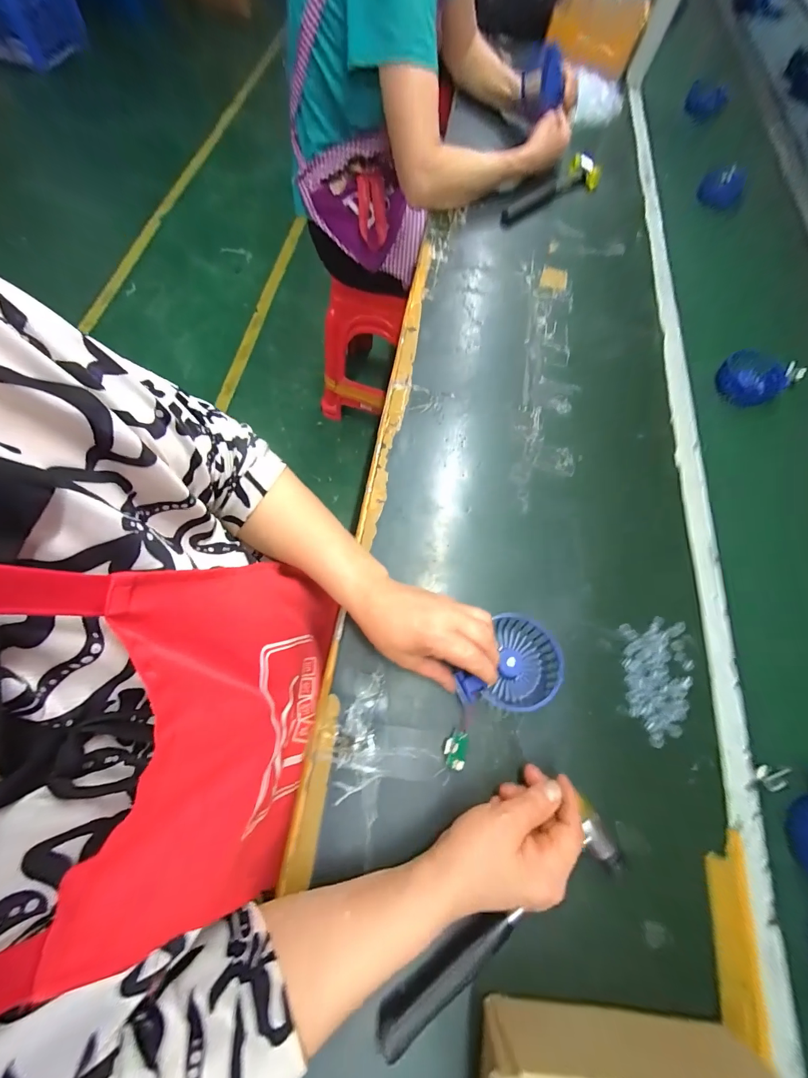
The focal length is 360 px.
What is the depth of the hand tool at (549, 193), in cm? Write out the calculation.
Edges: (503, 227), (592, 157)
True span across the line of sight ≈ 20.0 cm
Span in pixels = √((592 − 503)² + (227 − 157)²) = 113 px
Depth = focal length × true span / span in pixels = 360 × 20.0 / 113 = 63.7 cm
